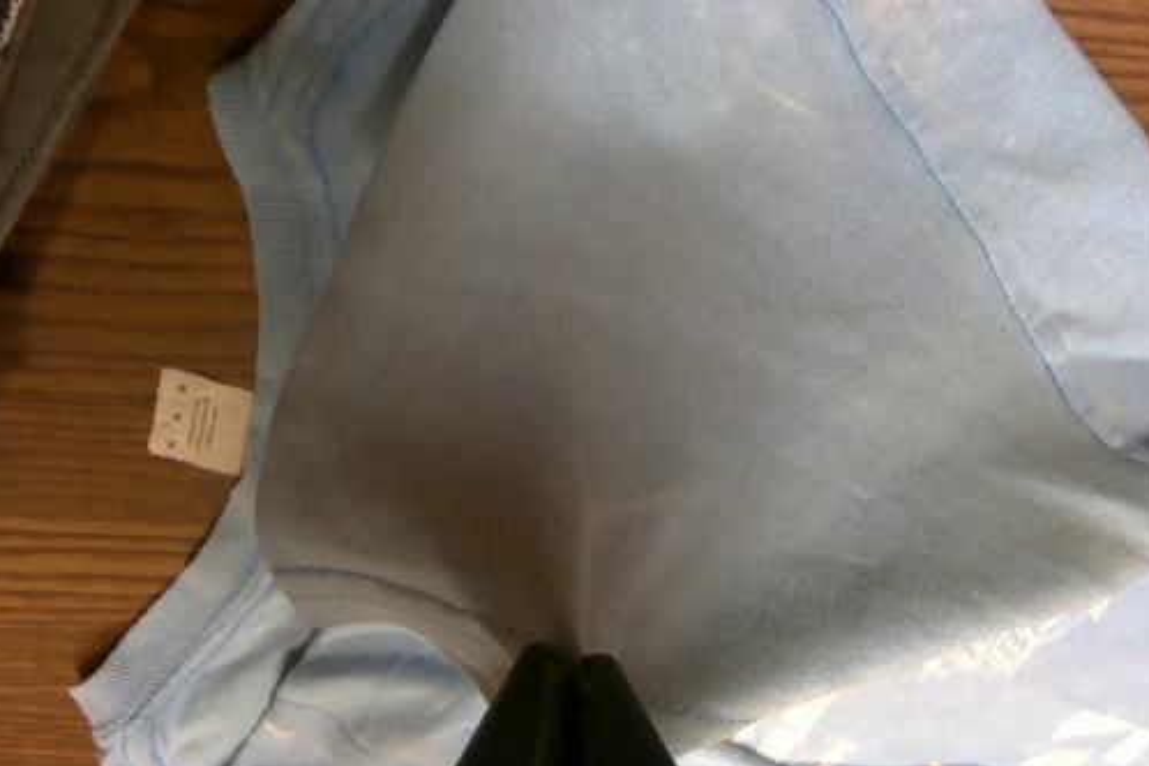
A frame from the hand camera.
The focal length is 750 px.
The real-world width of the small white tag near (199,423) is close to two centimetres.
Relative to the camera, the small white tag near (199,423) sits at a depth of twenty centimetres.
